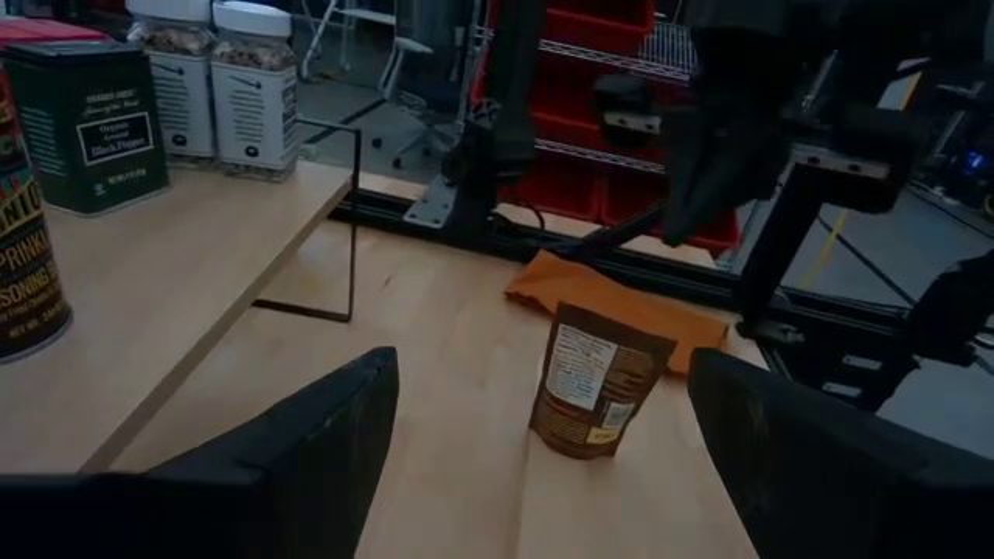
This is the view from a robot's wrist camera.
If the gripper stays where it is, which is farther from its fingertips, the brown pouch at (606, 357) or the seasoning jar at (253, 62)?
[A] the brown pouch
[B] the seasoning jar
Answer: B
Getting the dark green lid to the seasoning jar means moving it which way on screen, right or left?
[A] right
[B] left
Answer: A
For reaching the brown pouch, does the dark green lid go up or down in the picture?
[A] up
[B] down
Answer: B
